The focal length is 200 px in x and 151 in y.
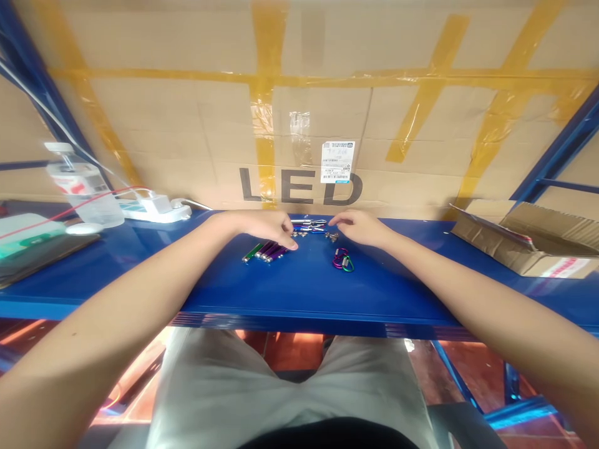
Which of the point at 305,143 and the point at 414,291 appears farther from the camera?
the point at 305,143

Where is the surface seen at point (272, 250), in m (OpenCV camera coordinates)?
(-0.051, 0.064, 0.370)

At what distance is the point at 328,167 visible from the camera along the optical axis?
0.498m

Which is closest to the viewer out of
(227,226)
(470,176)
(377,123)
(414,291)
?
(227,226)

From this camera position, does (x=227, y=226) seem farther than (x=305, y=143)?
No

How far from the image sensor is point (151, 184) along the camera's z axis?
1.836 ft

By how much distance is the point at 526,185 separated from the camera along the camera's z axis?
486 mm

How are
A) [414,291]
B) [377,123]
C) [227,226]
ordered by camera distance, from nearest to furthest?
[227,226] < [414,291] < [377,123]

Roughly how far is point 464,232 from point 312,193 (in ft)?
1.271

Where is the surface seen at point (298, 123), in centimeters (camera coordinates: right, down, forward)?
(-0.1, -29.8, 44.0)

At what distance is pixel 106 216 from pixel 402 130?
71.3 centimetres

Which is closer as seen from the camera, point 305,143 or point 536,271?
point 536,271

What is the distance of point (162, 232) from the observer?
20.49 inches

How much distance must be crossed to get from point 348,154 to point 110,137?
0.569 metres

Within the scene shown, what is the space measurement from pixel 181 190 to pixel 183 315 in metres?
0.421

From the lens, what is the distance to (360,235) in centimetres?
32.9

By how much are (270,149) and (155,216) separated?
0.347 meters

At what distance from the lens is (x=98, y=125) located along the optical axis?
462 mm

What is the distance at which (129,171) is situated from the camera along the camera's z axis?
538 millimetres

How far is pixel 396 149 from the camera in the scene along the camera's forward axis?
1.491 ft

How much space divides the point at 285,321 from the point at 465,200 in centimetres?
62.4

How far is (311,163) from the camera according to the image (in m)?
0.497

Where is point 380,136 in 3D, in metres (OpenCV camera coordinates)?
(0.182, -0.261, 0.438)
